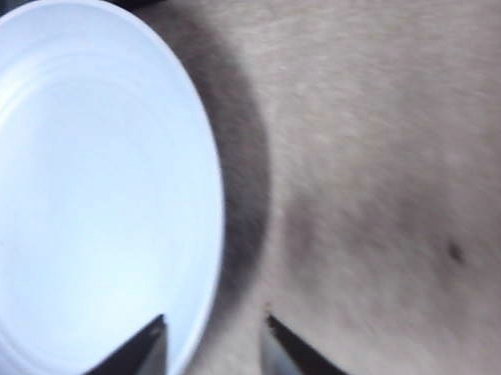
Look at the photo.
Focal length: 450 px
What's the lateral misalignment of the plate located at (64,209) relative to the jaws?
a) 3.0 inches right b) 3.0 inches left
b

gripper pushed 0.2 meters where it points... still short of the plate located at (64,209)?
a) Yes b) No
b

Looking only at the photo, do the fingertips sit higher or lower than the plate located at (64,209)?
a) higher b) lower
b

